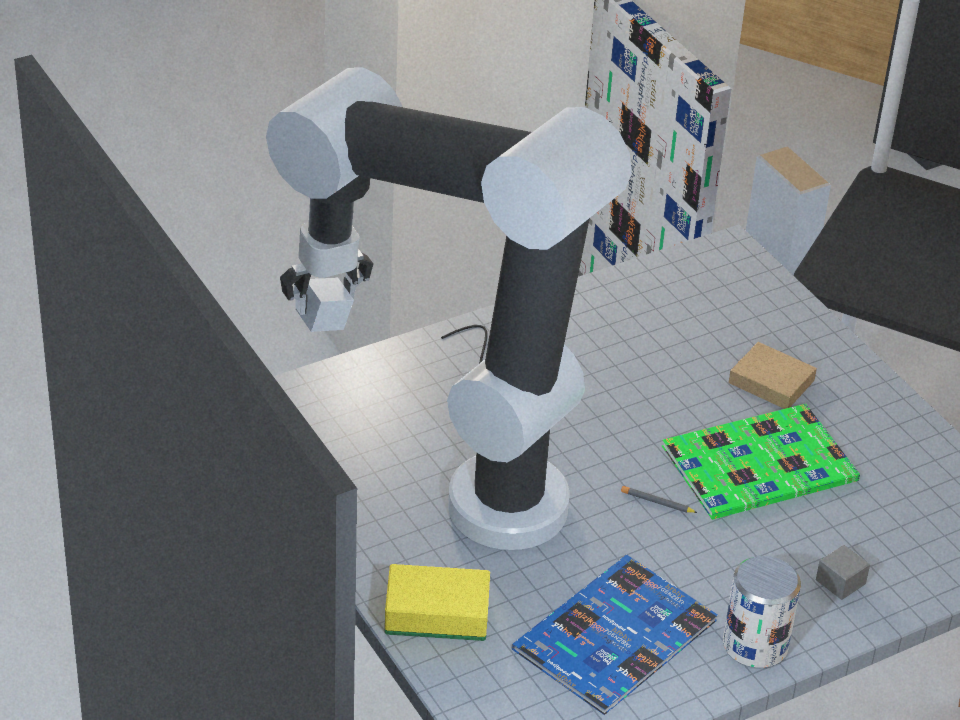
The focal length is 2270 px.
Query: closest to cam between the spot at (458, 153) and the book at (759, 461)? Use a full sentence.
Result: In the depth comparison of the spot at (458, 153) and the book at (759, 461), the closer one is the spot at (458, 153).
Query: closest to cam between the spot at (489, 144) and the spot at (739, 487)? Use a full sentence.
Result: In the depth comparison of the spot at (489, 144) and the spot at (739, 487), the closer one is the spot at (489, 144).
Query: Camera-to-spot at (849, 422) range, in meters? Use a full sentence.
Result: From the lens, the spot at (849, 422) is about 2.85 m away.
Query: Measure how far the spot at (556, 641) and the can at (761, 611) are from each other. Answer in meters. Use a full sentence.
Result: The 3D distance between the spot at (556, 641) and the can at (761, 611) comes to 0.23 m.
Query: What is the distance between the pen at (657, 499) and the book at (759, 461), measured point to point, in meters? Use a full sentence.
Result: Between the pen at (657, 499) and the book at (759, 461), the distance is 0.15 m.
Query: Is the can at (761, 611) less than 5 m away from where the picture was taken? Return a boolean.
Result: true
